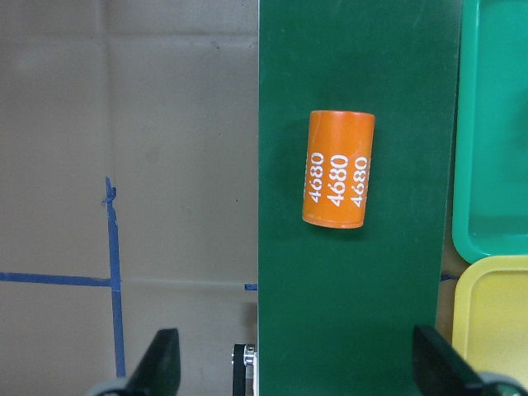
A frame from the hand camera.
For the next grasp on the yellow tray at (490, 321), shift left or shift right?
right
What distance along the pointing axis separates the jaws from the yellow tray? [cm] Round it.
21 cm
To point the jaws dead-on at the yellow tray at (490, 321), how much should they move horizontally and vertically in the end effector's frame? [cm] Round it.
right 21 cm; down 9 cm
